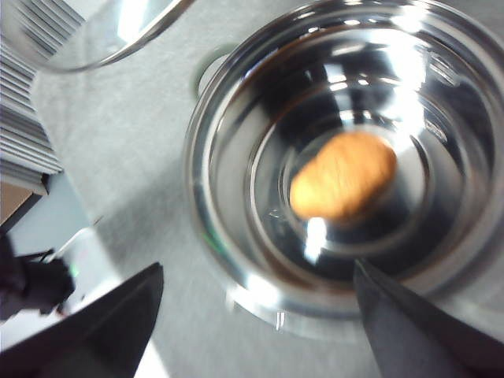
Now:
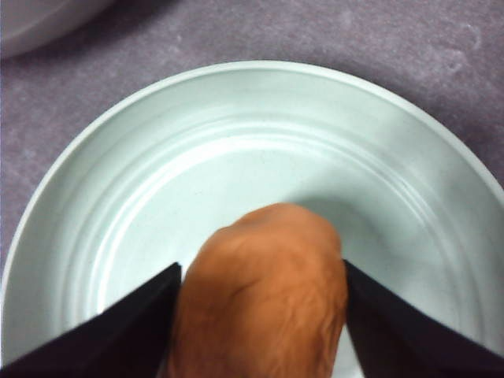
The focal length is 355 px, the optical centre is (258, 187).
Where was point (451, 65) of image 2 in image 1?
out of view
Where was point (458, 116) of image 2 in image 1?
out of view
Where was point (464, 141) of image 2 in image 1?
out of view
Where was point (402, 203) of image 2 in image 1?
out of view
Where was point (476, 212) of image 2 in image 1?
out of view
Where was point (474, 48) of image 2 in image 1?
out of view
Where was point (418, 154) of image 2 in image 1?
out of view
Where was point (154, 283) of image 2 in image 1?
on the gripper
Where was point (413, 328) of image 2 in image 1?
on the gripper
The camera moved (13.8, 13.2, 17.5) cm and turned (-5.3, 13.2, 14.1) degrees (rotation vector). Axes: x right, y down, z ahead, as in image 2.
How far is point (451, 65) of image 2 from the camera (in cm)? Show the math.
Match in image 1: out of view, so can't triangulate
Depth by eye ≈ 14.6 cm
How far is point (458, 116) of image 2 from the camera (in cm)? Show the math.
Match in image 1: out of view, so can't triangulate
Depth by eye ≈ 14.4 cm
